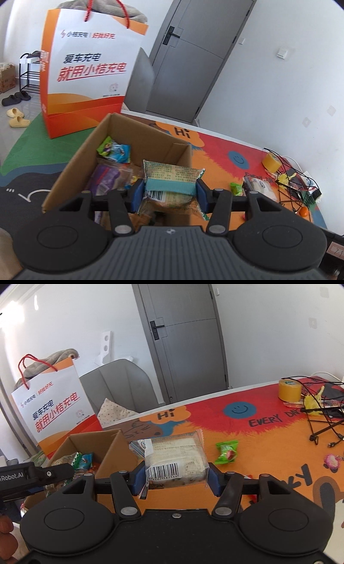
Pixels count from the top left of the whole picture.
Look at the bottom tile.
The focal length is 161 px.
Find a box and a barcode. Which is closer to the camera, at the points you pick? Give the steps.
Box: pixel (116, 452), depth ≈ 24.3 cm
Barcode: pixel (163, 471), depth ≈ 11.5 cm
Compare the depths: 11.5 < 24.3
Answer: barcode
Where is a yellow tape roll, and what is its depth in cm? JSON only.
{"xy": [289, 389], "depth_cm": 37.2}
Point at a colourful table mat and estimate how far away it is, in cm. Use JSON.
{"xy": [268, 448], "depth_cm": 28.6}
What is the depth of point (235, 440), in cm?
30.3
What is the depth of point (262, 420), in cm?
36.1
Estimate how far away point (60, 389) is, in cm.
33.5
